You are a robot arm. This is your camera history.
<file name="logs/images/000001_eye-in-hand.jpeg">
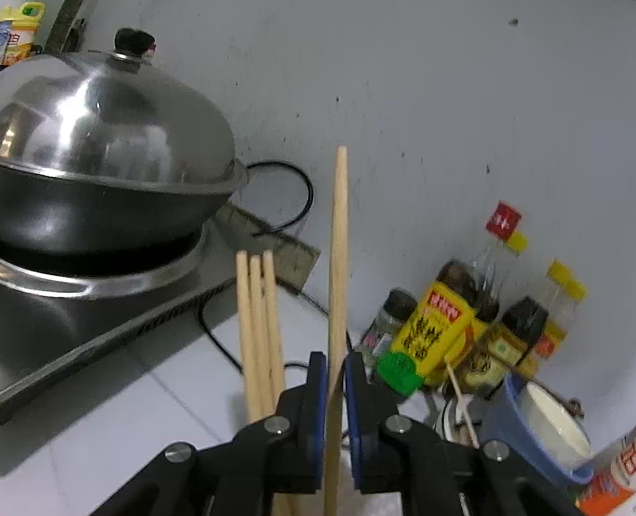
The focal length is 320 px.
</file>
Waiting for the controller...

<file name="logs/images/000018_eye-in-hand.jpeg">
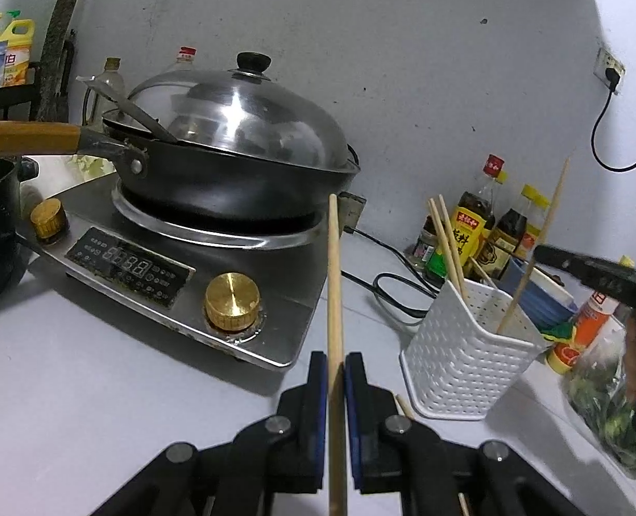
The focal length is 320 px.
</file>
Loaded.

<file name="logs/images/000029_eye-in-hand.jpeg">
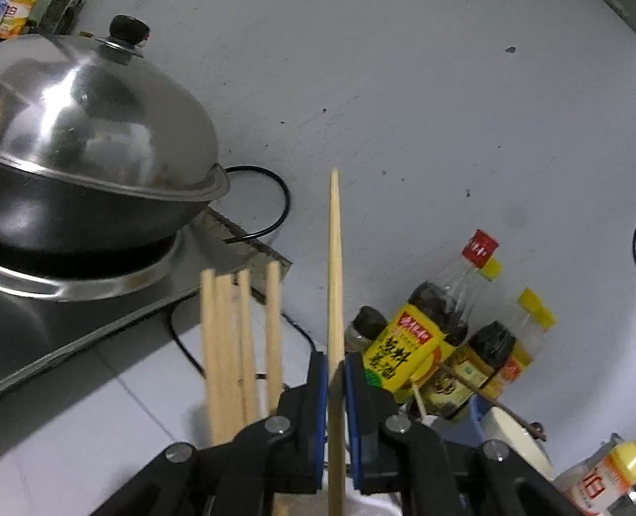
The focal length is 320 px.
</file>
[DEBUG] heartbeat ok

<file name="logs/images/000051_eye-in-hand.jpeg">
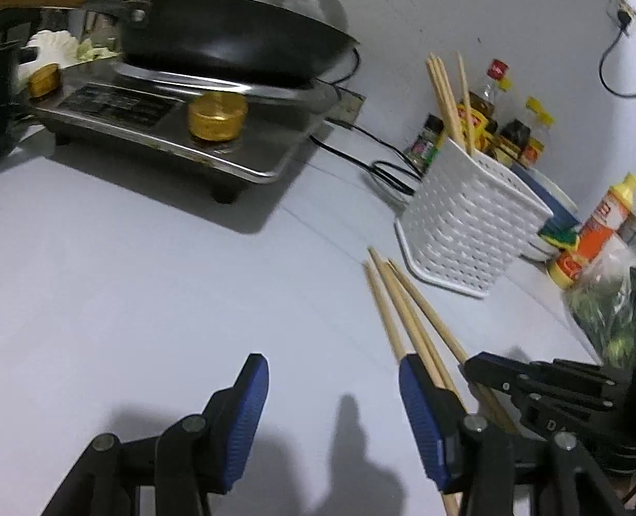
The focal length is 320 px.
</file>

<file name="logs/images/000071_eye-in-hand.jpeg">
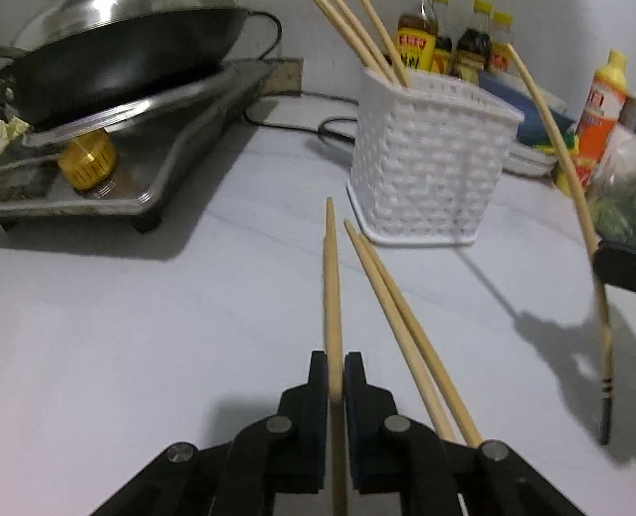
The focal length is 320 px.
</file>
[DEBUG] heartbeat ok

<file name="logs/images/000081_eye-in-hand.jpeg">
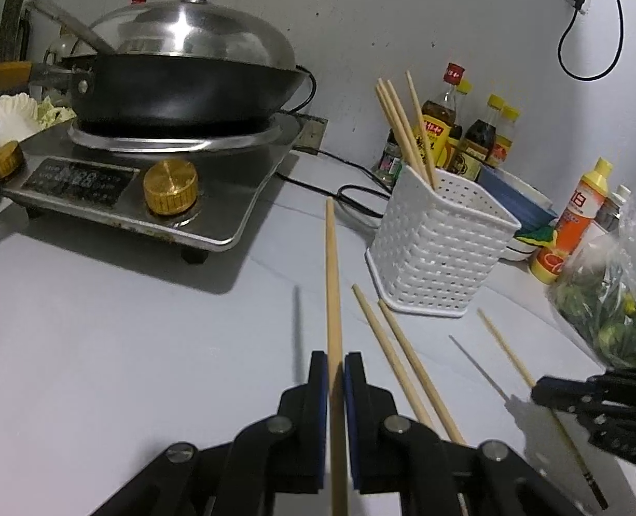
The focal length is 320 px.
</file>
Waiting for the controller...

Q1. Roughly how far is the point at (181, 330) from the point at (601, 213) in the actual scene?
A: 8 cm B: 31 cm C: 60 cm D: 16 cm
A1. C

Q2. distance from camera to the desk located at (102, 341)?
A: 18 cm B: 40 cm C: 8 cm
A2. A

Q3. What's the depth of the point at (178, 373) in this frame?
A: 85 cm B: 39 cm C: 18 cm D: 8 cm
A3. C

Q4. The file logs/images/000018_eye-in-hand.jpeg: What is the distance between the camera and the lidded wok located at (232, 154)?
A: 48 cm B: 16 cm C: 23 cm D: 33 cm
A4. C

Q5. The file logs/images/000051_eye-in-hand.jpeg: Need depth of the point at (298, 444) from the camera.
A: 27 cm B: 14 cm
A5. B

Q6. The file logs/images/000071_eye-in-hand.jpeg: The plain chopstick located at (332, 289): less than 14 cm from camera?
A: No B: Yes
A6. A

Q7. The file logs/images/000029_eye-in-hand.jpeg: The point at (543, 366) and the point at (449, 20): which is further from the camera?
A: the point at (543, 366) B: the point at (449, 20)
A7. A

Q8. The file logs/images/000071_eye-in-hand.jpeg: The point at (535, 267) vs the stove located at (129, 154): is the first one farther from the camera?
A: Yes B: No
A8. A

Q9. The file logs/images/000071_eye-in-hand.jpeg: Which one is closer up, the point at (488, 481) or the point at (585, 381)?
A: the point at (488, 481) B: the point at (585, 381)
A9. A

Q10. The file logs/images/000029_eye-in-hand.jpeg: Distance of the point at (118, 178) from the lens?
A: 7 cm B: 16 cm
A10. B

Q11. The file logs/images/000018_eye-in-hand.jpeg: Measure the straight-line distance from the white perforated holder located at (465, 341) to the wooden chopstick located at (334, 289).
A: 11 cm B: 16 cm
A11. B

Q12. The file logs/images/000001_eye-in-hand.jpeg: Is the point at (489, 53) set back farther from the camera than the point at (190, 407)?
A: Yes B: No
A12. A

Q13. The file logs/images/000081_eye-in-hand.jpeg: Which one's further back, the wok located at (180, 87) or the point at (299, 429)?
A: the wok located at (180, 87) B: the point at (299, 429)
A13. A

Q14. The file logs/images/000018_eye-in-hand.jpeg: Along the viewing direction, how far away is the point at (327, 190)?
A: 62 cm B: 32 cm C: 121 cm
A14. B

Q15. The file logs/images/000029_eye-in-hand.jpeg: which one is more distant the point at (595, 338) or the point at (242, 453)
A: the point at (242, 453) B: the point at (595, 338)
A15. B

